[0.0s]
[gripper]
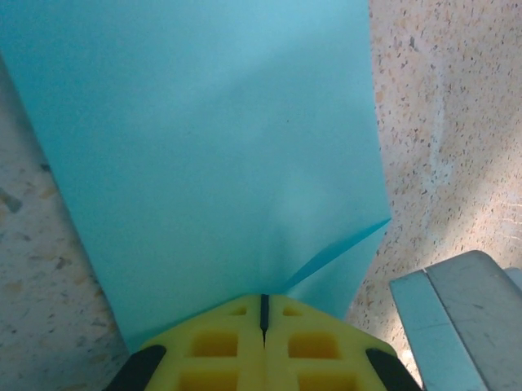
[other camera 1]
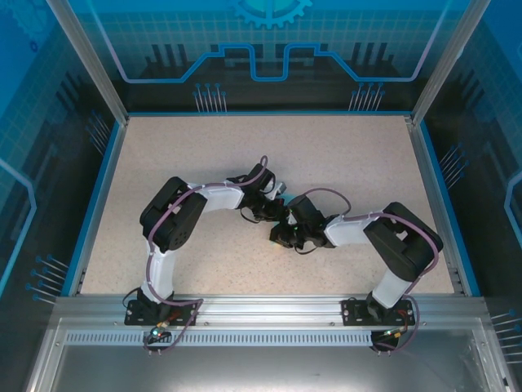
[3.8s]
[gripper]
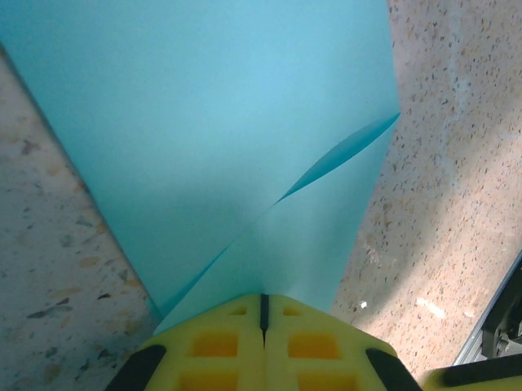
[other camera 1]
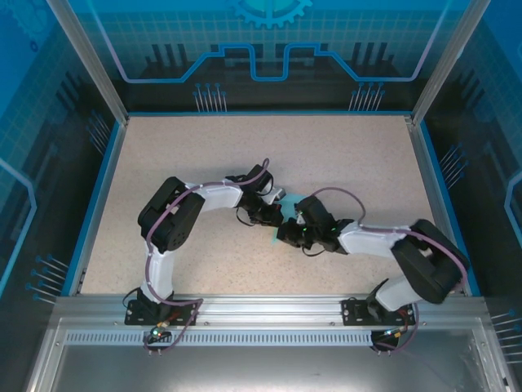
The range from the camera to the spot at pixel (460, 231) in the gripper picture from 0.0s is 19.4 centimeters.
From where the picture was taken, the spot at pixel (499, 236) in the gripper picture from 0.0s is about 25.7 centimeters away.
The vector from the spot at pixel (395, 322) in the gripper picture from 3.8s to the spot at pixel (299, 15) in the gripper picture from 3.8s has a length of 15.0 centimeters.
